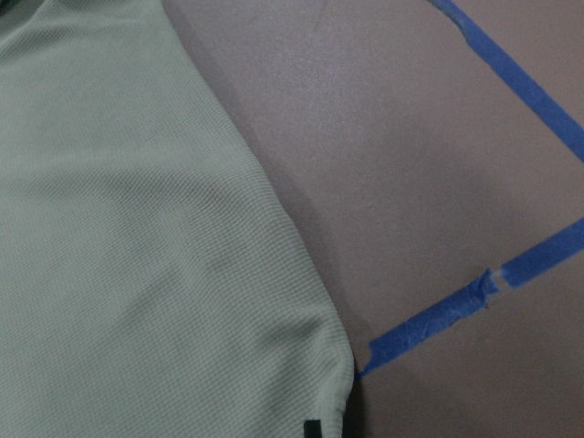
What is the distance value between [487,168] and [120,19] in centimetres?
24.4

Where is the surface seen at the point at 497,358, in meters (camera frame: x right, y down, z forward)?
(0.075, 0.052, 0.155)

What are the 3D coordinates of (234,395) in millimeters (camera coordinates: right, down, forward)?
(-24, 73, 173)

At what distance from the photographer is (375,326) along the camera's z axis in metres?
0.17

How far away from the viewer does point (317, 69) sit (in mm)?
222

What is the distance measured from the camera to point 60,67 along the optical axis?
27.5 cm

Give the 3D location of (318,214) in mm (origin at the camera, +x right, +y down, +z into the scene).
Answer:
(11, -1, 194)

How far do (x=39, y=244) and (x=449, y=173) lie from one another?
21.3cm

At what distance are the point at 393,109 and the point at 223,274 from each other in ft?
0.37

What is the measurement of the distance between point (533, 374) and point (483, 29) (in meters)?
0.16

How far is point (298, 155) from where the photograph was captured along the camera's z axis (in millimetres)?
207

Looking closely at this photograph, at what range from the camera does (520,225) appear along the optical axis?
0.17 metres

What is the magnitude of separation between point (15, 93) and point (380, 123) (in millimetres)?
240

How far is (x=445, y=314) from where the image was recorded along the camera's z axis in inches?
6.50

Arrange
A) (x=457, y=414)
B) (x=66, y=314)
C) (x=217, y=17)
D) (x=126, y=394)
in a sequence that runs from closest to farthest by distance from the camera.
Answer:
(x=457, y=414)
(x=126, y=394)
(x=66, y=314)
(x=217, y=17)

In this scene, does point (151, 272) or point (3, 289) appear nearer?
point (151, 272)

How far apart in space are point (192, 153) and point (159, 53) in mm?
80

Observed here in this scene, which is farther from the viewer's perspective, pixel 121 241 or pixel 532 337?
pixel 121 241

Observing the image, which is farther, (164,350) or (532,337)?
(164,350)

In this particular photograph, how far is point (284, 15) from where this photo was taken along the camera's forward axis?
241 millimetres

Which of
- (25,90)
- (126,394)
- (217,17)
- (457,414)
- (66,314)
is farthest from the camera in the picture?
(25,90)

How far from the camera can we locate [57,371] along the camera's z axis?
0.658 ft

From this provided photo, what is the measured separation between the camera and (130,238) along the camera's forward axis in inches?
8.44
